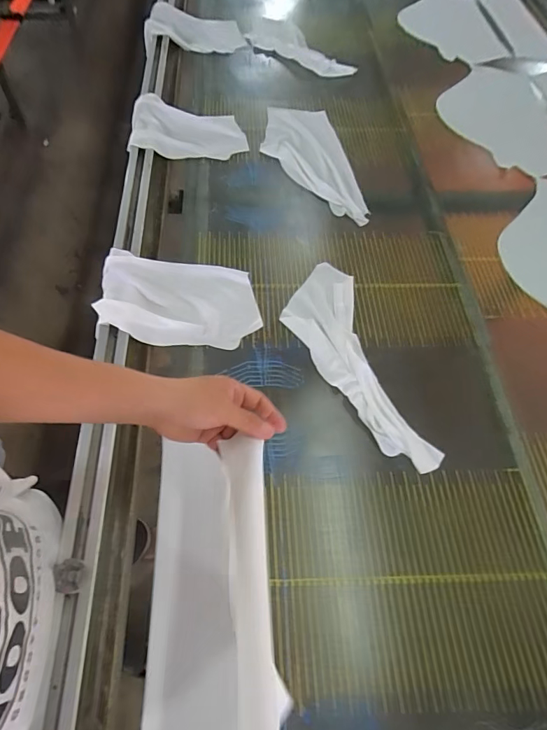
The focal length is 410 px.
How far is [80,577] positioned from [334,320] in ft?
1.795

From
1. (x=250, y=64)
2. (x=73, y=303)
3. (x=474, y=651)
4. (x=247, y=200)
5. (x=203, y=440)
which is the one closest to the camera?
(x=203, y=440)

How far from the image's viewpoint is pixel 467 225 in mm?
934

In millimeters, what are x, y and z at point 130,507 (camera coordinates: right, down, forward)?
(-206, 202, 567)

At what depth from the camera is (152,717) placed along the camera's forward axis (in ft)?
1.485

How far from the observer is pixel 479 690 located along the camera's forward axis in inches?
19.82

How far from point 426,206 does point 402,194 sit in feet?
0.210

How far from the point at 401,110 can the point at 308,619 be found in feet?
4.084

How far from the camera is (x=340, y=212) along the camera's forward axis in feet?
2.925

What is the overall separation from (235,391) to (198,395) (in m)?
0.047

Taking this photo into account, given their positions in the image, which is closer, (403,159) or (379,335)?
(379,335)

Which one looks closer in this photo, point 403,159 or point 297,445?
point 297,445

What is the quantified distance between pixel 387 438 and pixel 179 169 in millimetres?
732

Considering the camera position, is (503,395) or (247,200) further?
(247,200)

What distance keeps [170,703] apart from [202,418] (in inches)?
13.22

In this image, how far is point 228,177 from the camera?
0.922m

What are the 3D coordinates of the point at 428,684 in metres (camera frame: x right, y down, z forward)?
(0.183, 0.380, 0.502)

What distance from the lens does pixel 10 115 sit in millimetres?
2186

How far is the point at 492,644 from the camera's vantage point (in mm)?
530

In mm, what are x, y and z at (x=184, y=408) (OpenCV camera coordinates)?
(-94, 45, 418)

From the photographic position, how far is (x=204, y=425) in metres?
0.428

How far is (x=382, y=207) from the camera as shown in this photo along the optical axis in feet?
3.209

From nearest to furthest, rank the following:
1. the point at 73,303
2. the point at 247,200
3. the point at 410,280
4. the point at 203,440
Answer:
the point at 203,440 → the point at 410,280 → the point at 247,200 → the point at 73,303
